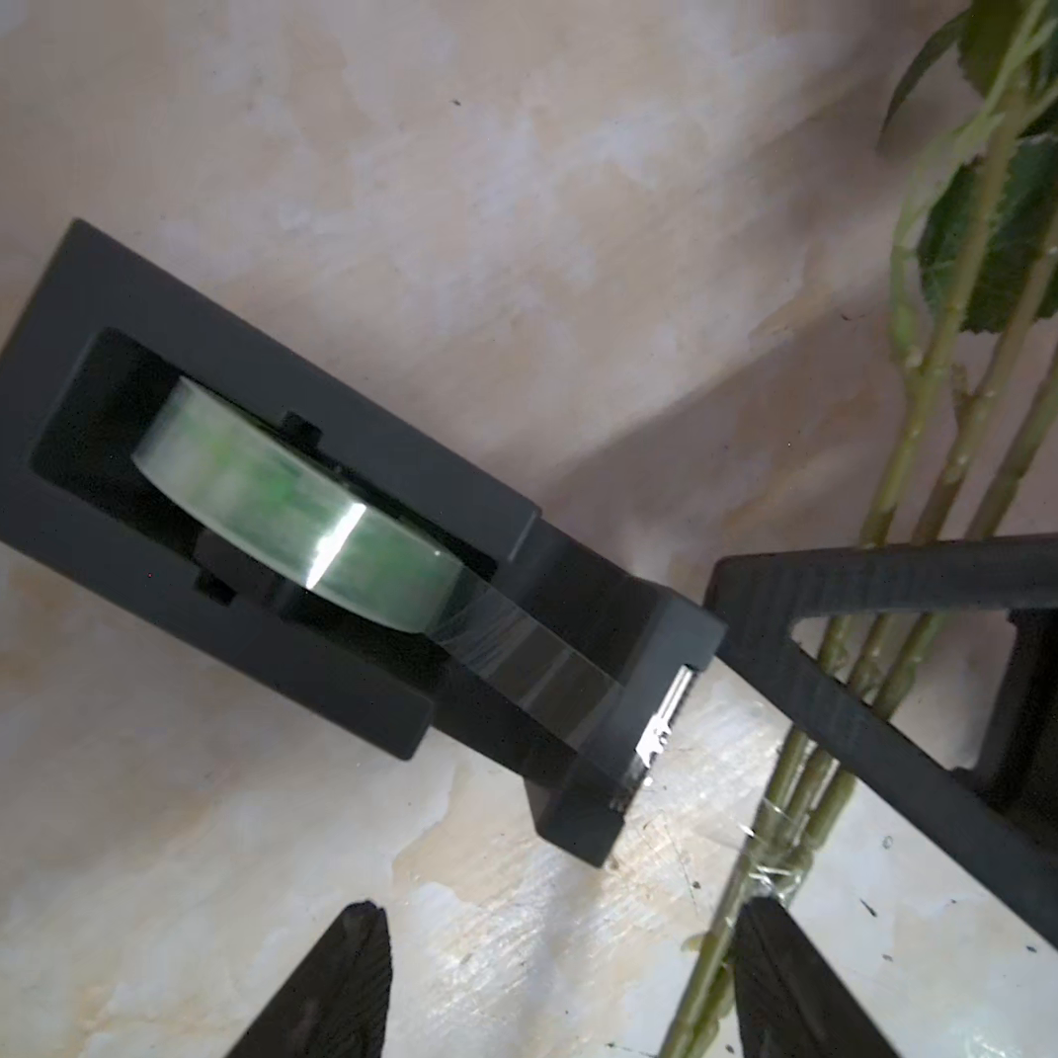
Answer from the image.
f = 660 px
the tape how wide
No need to be exact.

about 13 mm

Actual length of the tape, please. No need to be exact.

about 76 mm

From where this photo was taken, how far away is the tape? No need to be exact.

about 86 mm

